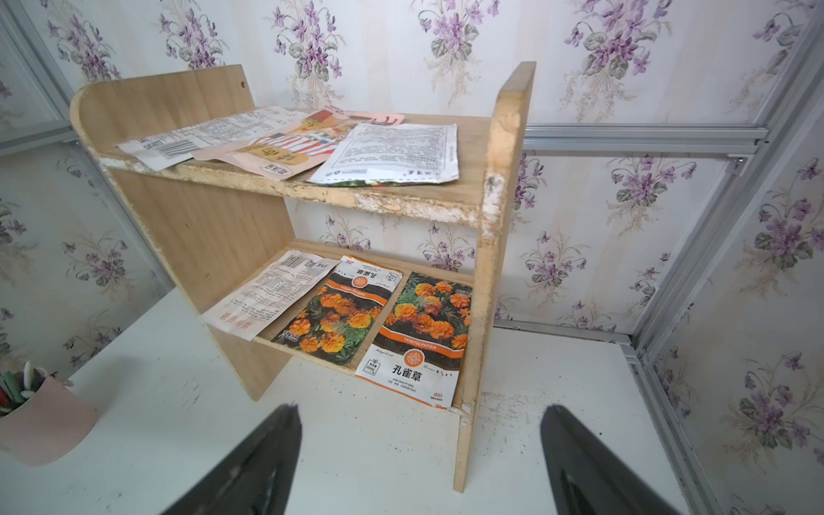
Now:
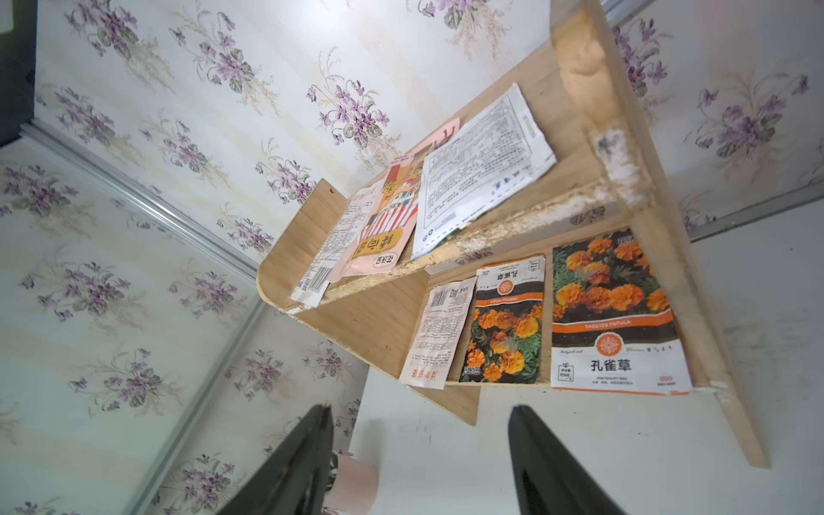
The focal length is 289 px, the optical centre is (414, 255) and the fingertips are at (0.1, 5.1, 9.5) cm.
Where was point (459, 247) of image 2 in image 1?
[355, 198]
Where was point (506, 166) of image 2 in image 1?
[423, 165]
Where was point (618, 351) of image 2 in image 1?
[417, 365]
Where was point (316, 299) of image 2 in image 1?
[161, 164]
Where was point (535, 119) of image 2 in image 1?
[457, 152]
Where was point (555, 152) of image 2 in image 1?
[460, 176]
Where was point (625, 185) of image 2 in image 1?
[487, 219]
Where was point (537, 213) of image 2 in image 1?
[428, 206]
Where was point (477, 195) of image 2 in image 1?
[392, 169]
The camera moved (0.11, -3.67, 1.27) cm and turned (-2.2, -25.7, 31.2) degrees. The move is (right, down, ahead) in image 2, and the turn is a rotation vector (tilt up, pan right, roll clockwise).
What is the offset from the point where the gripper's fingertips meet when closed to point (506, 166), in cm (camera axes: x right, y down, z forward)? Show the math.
Same point in image 1: (423, 165)
Lens distortion: small
Without the rotation = (423, 165) rotated by (2.2, 25.7, -31.2) degrees = (498, 118)
Shift in y = 118 - 166 = -48 px
Pixels from centre = 118 - 255 = -137 px
Depth = (focal length · move down - pixels from centre · move ahead) / shift = (289 · (-3.67) - (-137) · 1.27) / (-48) = (-1060.63 - (-173.99)) / (-48) = -886.64 / (-48) = 18.5 cm
Right of the camera ≈ 5.9 cm
Down from the camera ≈ -5.3 cm
Offset = (right, down, depth) - fingertips = (5.9, -5.3, 18.5) - (0.1, 5.1, 9.5) = (5.8, -10.4, 9.0) cm
Is that point where the fingertips would close? no
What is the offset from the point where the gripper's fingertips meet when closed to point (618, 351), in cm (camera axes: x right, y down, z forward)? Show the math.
Same point in image 1: (417, 365)
Lens distortion: small
Without the rotation = (417, 365) rotated by (2.2, 25.7, -31.2) degrees = (615, 311)
Shift in y = 311 - 351 = -40 px
Pixels from centre = 311 - 255 = 56 px
Depth = (focal length · move down - pixels from centre · move ahead) / shift = (289 · (-3.67) - 56 · 1.27) / (-40) = (-1060.63 - 71.12) / (-40) = -1131.75 / (-40) = 28.3 cm
Right of the camera ≈ 20.0 cm
Down from the camera ≈ 8.7 cm
Offset = (right, down, depth) - fingertips = (20.0, 8.7, 28.3) - (0.1, 5.1, 9.5) = (19.9, 3.6, 18.8) cm
Is that point where the fingertips would close? no
